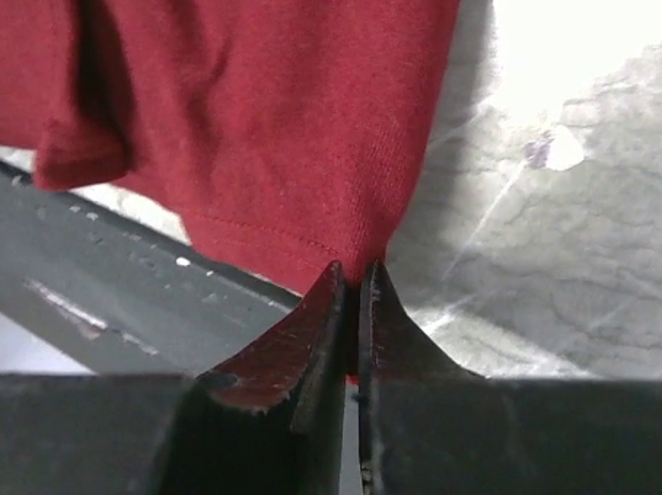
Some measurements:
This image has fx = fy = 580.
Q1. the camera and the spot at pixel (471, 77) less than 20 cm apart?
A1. Yes.

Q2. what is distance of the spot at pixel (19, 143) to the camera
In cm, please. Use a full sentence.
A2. The distance from the camera to the spot at pixel (19, 143) is 22.3 cm.

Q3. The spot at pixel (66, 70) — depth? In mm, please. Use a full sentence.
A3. The camera is separated from the spot at pixel (66, 70) by 169 mm.

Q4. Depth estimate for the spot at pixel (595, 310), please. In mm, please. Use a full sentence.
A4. From the lens, the spot at pixel (595, 310) is about 125 mm away.

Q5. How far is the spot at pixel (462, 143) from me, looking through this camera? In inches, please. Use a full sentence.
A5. In this image, the depth of the spot at pixel (462, 143) is roughly 4.8 in.

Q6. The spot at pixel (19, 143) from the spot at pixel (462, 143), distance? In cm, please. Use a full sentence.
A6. The straight-line distance between the spot at pixel (19, 143) and the spot at pixel (462, 143) is 17.9 cm.

